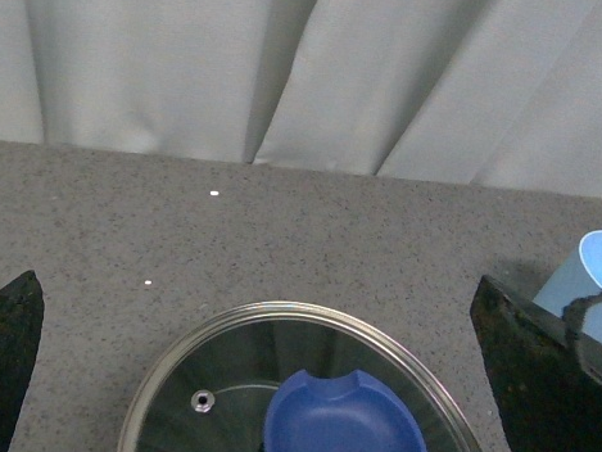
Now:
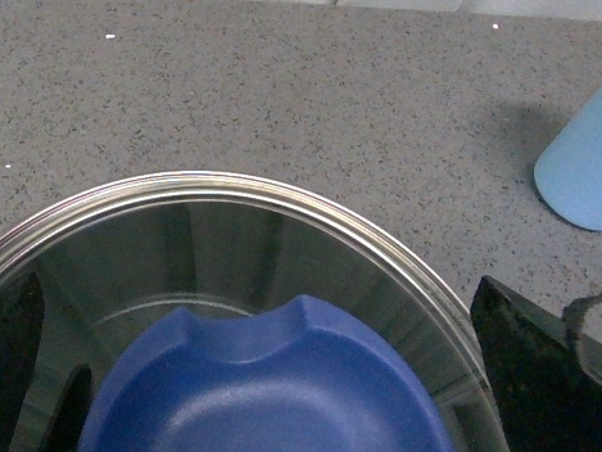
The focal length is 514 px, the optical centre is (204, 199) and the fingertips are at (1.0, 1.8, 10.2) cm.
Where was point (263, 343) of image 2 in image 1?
[339, 392]
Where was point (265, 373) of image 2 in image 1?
[340, 404]
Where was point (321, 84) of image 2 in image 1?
[364, 236]
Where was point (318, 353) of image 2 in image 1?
[365, 398]
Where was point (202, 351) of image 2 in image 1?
[312, 390]
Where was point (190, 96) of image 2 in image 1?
[270, 241]
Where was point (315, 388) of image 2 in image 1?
[363, 414]
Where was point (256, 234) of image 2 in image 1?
[319, 342]
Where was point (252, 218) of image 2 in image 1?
[317, 332]
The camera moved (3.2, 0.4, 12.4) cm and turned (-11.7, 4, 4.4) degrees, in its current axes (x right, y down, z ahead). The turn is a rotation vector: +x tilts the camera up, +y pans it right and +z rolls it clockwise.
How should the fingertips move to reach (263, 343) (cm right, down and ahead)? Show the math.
In image 1: (339, 392)
Lens distortion: small
Without the rotation = (339, 392) rotated by (11.7, -4, -4.4) degrees = (305, 269)
Parallax in y = 269 - 343 = -74 px
Pixels from centre = 269 - 199 = 70 px
Depth = (focal length * move down - pixels from centre * move ahead) / parallax = (514 * 0.4 - 70 * 12.4) / (-74) = (205.6 - 868) / (-74) = -662.4 / (-74) = 9.0 cm
Right of the camera = (x - centre x) * depth / focal length = (263 - 204) * 9.0 / 514 = 1.0 cm
Down from the camera = (y - centre y) * depth / focal length = (343 - 199) * 9.0 / 514 = 2.5 cm
Offset = (right, down, depth) - fingertips = (1.0, 2.5, 9.0) - (1.0, 1.8, 10.2) = (0.0, 0.7, -1.2) cm
Between the fingers? yes
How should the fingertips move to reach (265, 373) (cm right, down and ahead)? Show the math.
In image 1: (340, 404)
Lens distortion: small
Without the rotation = (340, 404) rotated by (11.7, -4, -4.4) degrees = (306, 279)
Parallax in y = 279 - 373 = -94 px
Pixels from centre = 279 - 199 = 80 px
Depth = (focal length * move down - pixels from centre * move ahead) / parallax = (514 * 0.4 - 80 * 12.4) / (-94) = (205.6 - 992) / (-94) = -786.4 / (-94) = 8.4 cm
Right of the camera = (x - centre x) * depth / focal length = (265 - 204) * 8.4 / 514 = 1.0 cm
Down from the camera = (y - centre y) * depth / focal length = (373 - 199) * 8.4 / 514 = 2.8 cm
Offset = (right, down, depth) - fingertips = (1.0, 2.8, 8.4) - (1.0, 1.8, 10.2) = (0.0, 1.0, -1.8) cm
Between the fingers? yes
